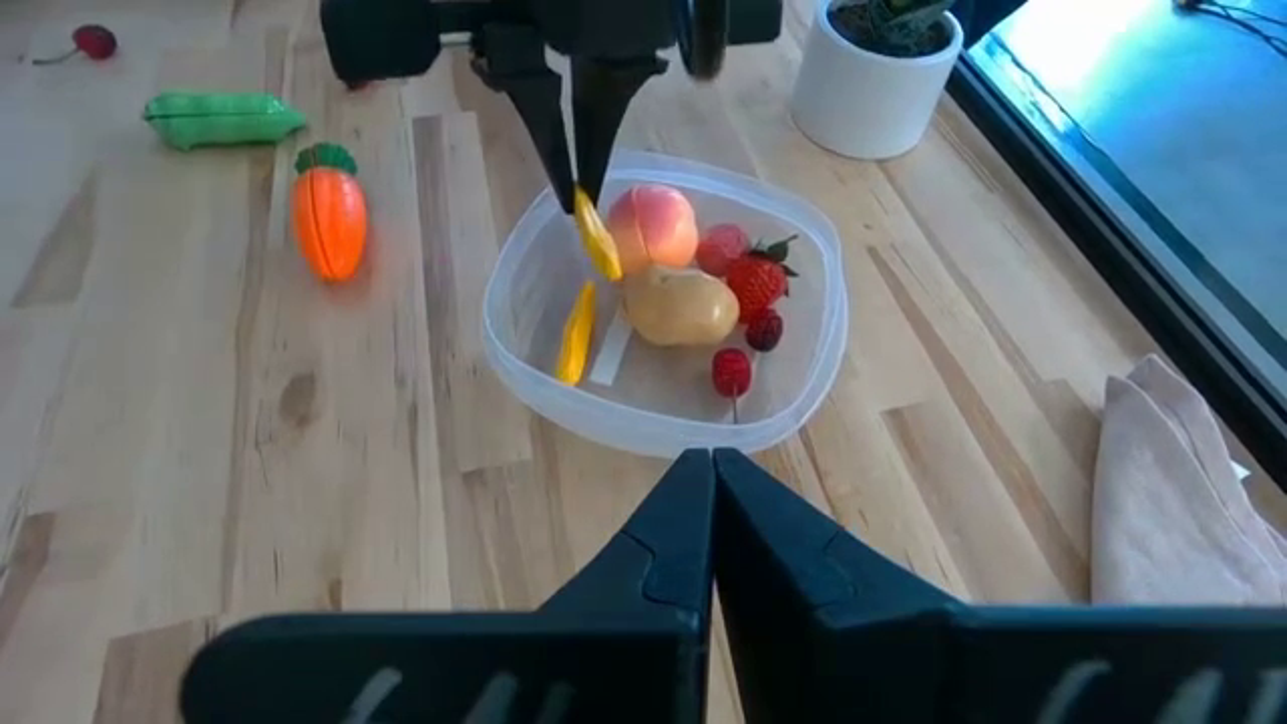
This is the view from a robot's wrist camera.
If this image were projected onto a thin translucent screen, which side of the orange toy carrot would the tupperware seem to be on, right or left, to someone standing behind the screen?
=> Left
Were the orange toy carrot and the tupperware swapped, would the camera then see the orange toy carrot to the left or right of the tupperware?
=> Right
